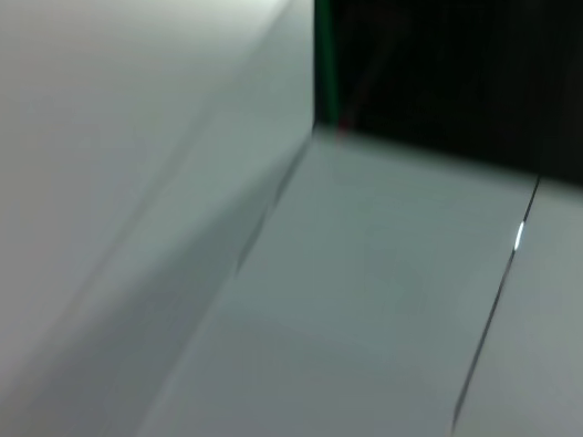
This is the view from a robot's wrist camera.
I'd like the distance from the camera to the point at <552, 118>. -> 310.5 cm
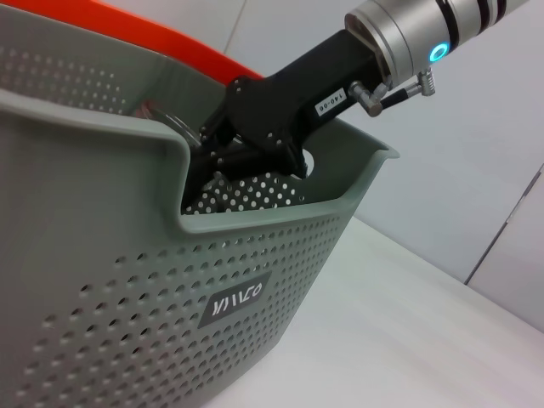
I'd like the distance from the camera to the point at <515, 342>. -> 72.3 cm
